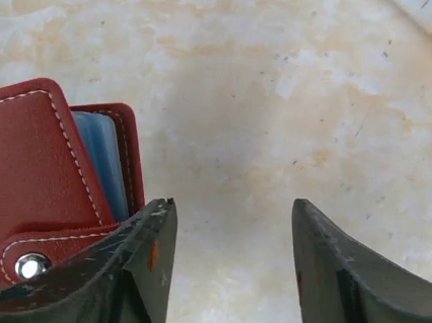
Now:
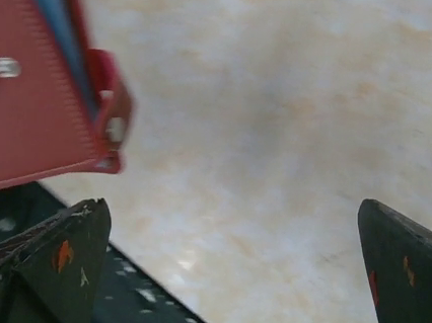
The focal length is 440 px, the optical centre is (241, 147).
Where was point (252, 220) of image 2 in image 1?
[216, 306]
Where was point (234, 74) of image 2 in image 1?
[173, 142]
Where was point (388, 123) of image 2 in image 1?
[351, 190]
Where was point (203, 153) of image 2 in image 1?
hidden
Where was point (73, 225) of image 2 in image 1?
on the gripper
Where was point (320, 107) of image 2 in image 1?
[278, 177]
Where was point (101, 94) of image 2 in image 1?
hidden
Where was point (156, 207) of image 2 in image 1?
hidden
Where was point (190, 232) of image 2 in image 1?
out of view
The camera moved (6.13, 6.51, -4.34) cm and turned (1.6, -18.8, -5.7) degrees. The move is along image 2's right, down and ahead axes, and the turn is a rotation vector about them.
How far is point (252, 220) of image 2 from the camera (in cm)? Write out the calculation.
In image 1: (216, 306)
Lens distortion: small
Without the rotation = (216, 306) rotated by (-1.6, 18.8, 5.7) degrees = (346, 329)
Disparity in y = 329 - 220 = 109 px
Pixels from centre = 329 - 147 = 182 px
Depth = (focal length · move down - pixels from centre · move ahead) / disparity = (440 · 6.51 - 182 · (-4.34)) / 109 = (2864.4 - (-789.88)) / 109 = 3654.28 / 109 = 33.5 cm
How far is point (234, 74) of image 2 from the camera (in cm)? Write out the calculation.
In image 1: (173, 142)
Lens distortion: small
Without the rotation = (173, 142) rotated by (-1.6, 18.8, 5.7) degrees = (319, 155)
Disparity in x = 319 - 234 = 85 px
Pixels from centre = 319 - 241 = 78 px
Depth = (focal length · move right - pixels from centre · move ahead) / disparity = (440 · 6.13 - 78 · (-4.34)) / 85 = (2697.2 - (-338.52)) / 85 = 3035.72 / 85 = 35.7 cm
